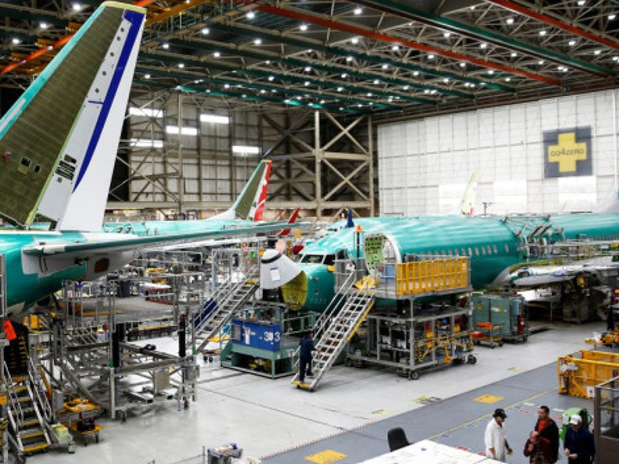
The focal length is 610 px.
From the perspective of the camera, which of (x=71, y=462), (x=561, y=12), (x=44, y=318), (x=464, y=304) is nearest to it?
(x=71, y=462)

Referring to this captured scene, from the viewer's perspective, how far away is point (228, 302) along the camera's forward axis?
26.2 meters

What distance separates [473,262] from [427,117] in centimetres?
4293

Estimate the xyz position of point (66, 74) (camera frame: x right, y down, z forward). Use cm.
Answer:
(-622, -404, 1500)

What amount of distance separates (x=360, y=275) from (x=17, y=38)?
27.8 meters

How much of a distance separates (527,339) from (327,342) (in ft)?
37.3

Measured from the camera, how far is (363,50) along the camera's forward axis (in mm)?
45717

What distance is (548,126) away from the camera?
6023cm

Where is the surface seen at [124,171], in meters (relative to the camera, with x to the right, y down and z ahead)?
(-18.56, -6.06, 59.30)

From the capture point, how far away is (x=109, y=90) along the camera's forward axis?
630 inches

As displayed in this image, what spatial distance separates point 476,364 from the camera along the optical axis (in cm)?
2487

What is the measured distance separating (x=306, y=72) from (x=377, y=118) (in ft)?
75.6

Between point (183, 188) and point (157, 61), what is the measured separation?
18663 mm

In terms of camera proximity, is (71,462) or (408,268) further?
(408,268)

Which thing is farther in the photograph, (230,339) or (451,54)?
(451,54)

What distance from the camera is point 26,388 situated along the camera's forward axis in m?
15.7

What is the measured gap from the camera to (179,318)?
19553mm

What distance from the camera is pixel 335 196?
258 ft

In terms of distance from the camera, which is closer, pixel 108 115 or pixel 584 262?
pixel 108 115

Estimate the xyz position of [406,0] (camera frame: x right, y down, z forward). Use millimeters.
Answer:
(5558, -13404, 35992)

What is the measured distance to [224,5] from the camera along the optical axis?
108 ft

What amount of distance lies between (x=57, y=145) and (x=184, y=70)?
36.4m

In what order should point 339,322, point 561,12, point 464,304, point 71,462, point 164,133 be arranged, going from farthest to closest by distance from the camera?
point 164,133 → point 561,12 → point 464,304 → point 339,322 → point 71,462
